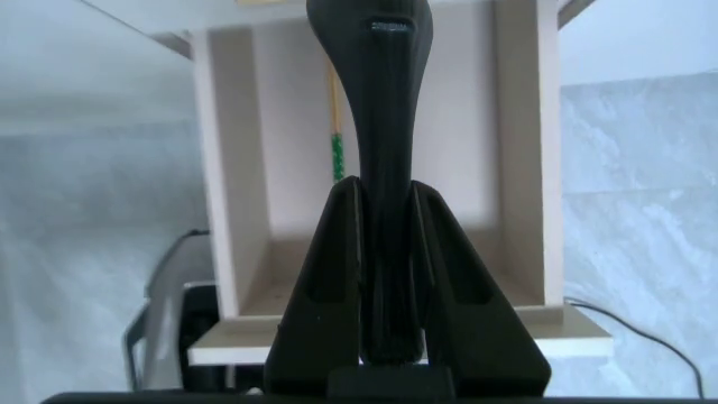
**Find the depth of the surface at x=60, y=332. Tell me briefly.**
The surface at x=60, y=332 sits 102.9 centimetres from the camera.

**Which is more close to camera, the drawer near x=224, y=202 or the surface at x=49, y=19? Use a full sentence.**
From the camera's viewpoint, the closer of the drawer near x=224, y=202 and the surface at x=49, y=19 is the surface at x=49, y=19.

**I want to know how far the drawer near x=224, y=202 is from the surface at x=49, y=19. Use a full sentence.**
From the drawer near x=224, y=202 to the surface at x=49, y=19 it is 19.8 centimetres.

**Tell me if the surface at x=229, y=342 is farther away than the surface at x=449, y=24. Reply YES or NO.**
NO

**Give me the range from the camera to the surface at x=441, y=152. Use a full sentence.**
In this image, the depth of the surface at x=441, y=152 is roughly 50.1 centimetres.

